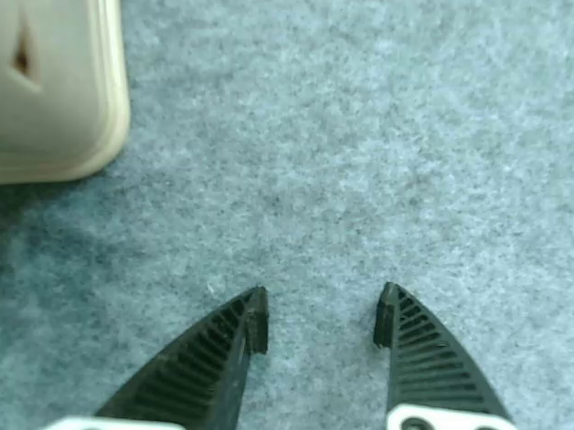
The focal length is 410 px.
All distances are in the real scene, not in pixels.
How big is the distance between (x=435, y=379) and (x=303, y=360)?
55 millimetres

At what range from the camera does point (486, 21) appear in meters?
0.138

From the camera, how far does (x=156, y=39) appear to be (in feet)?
0.439

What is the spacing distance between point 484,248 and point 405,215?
29 millimetres

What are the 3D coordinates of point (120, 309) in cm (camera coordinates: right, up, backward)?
(-5.0, -2.9, -12.7)

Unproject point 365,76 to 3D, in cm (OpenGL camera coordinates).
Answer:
(2.6, 4.6, -13.6)

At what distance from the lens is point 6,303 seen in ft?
0.393

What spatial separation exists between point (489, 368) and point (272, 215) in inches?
3.39

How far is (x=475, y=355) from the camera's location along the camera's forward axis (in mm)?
133

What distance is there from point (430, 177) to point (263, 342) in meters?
0.075

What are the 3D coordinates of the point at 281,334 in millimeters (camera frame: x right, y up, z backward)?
(-2, -37, -129)

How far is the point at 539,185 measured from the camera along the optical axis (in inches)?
5.37

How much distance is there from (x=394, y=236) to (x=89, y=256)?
0.095m

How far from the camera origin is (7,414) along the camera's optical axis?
11.7 centimetres

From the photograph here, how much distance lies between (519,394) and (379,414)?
47mm

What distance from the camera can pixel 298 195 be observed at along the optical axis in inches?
5.20

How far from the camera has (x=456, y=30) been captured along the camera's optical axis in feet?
0.450

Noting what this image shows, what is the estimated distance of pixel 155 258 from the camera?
0.128 meters
